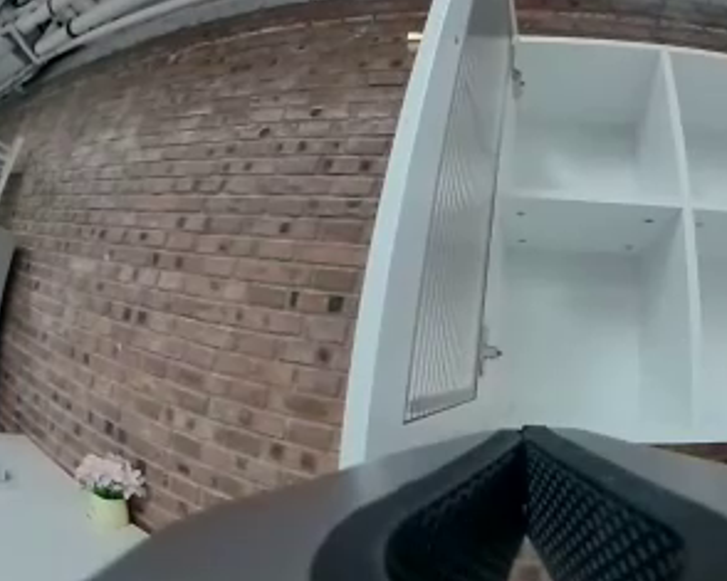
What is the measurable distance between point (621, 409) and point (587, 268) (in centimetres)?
27.1

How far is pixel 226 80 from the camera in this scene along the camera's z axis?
1.264m

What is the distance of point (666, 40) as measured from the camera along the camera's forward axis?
66.0 cm

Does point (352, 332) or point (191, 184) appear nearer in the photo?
point (352, 332)

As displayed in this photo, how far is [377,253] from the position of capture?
0.204 meters

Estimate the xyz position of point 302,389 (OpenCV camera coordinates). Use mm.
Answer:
(-140, 220, 886)

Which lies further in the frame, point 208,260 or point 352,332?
point 208,260

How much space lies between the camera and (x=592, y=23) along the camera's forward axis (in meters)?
0.764

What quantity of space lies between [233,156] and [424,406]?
3.564 ft

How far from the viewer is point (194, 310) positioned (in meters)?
1.064

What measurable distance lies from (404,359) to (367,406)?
4.4 cm

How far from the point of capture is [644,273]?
20.82 inches

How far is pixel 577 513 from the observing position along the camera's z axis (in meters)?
0.076

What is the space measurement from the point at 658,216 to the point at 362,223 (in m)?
0.653

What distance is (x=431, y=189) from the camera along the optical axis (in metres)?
0.246

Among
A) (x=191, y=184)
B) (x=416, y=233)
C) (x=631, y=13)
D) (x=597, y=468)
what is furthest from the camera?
(x=191, y=184)

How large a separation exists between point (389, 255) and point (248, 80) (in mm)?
1292

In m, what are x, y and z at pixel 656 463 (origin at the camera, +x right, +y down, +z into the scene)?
(0.066, 0.046, 0.069)

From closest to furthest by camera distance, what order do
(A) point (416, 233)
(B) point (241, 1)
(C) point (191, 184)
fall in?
(A) point (416, 233)
(C) point (191, 184)
(B) point (241, 1)

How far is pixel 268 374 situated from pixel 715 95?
1.147 metres

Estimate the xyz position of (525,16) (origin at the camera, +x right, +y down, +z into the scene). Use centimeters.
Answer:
(42.2, -82.4, 85.6)

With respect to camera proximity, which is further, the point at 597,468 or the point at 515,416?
the point at 515,416

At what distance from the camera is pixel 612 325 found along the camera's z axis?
573 millimetres
